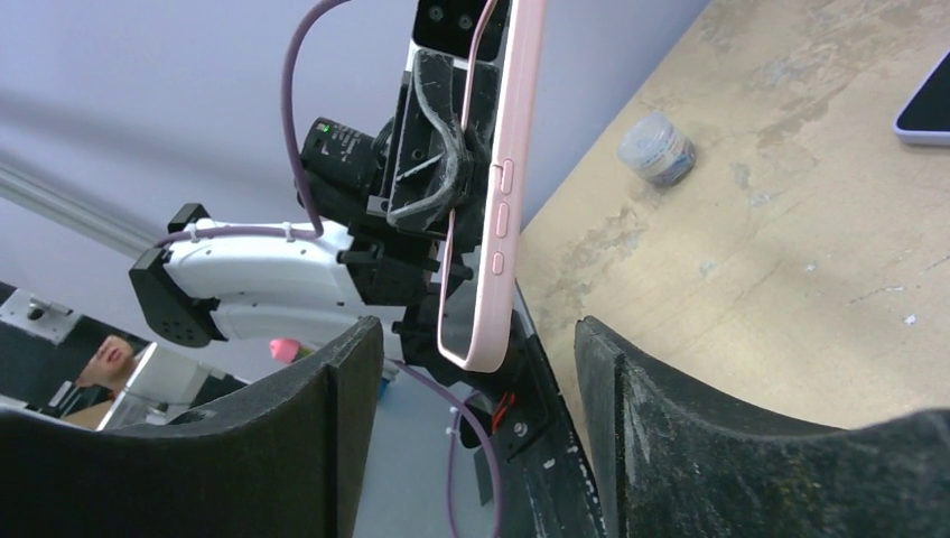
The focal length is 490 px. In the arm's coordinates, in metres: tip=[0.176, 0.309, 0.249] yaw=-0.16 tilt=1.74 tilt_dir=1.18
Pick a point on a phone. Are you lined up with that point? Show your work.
Phone: at (921, 123)
Spot straight below the gripper: (489, 332)
Offset right in the image ≈ 0.172 m
Offset up in the image ≈ 0.189 m
Image right, in the arm's axes = (cos(yaw), sin(yaw)) = (cos(-0.16), sin(-0.16)) = (0.987, -0.159)
Image up, in the arm's axes = (-sin(yaw), cos(yaw)) = (0.159, 0.987)
Move = offset right × image right + offset up × image up = 0.172 × (0.987, -0.159) + 0.189 × (0.159, 0.987) = (0.200, 0.159) m
New position = tip + move = (0.176, 0.309) + (0.200, 0.159) = (0.376, 0.468) m
Distance to move = √(0.200² + 0.159²) = 0.256 m
Lined up (within 0.02 m)? 0.256 ≥ 0.02, so no
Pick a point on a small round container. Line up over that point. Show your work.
Small round container: at (658, 150)
Spot straight below the gripper: (489, 332)
Offset right in the image ≈ 0.048 m
Offset up in the image ≈ 0.341 m
Image right, in the arm's axes = (cos(yaw), sin(yaw)) = (cos(-0.16), sin(-0.16)) = (0.987, -0.159)
Image up, in the arm's axes = (-sin(yaw), cos(yaw)) = (0.159, 0.987)
Move = offset right × image right + offset up × image up = 0.048 × (0.987, -0.159) + 0.341 × (0.159, 0.987) = (0.102, 0.329) m
New position = tip + move = (0.176, 0.309) + (0.102, 0.329) = (0.278, 0.638) m
Distance to move = √(0.102² + 0.329²) = 0.344 m
Lined up already (within 0.02 m)? 0.344 ≥ 0.02, so no
